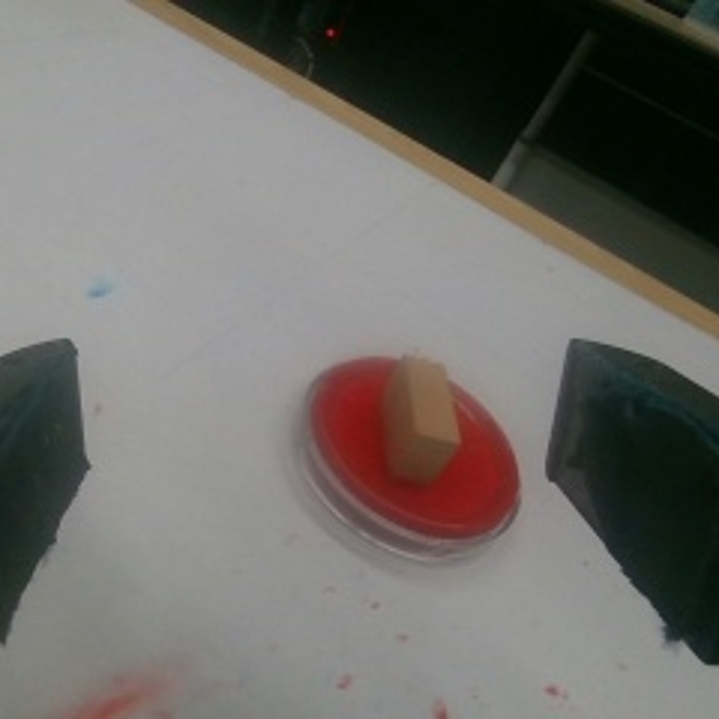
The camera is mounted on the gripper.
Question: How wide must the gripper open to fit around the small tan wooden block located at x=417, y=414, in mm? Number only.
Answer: 22

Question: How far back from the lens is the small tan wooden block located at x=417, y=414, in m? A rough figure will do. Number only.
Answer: 0.20

